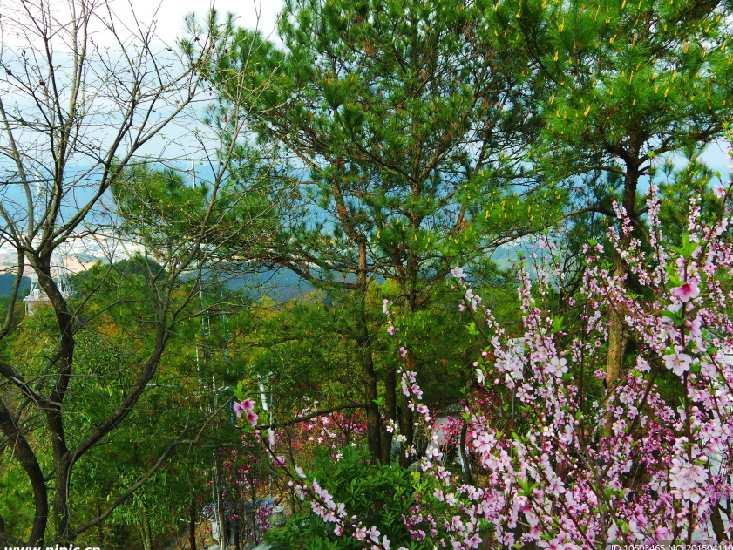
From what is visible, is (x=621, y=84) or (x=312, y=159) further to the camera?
(x=312, y=159)

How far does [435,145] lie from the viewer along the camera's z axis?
20.9 ft

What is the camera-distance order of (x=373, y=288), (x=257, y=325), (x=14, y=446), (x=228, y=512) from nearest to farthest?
(x=14, y=446), (x=257, y=325), (x=228, y=512), (x=373, y=288)

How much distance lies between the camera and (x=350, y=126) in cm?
522

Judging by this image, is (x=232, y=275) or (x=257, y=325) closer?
(x=232, y=275)

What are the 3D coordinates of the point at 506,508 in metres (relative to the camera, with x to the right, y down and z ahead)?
(0.73, 1.21, 2.61)

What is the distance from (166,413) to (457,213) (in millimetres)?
3895

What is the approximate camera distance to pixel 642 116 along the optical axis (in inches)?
154

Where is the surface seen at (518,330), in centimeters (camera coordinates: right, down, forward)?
(201, 74, 661)

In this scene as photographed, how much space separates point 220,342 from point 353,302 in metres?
1.85

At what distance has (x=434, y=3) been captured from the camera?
5.77 m

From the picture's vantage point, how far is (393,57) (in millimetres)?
6239

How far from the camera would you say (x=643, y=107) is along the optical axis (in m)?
3.72

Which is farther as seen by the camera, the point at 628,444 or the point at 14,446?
the point at 14,446

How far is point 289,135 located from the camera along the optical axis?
5941 millimetres

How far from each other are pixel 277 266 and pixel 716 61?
4.93 m

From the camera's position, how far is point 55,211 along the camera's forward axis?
301 centimetres

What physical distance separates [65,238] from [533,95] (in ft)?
17.3

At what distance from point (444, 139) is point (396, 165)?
67 cm

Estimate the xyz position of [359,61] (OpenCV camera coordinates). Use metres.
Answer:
(-0.09, -2.76, 6.39)

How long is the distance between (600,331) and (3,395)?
487cm

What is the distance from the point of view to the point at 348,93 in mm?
5318

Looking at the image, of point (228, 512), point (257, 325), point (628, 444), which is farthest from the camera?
point (228, 512)
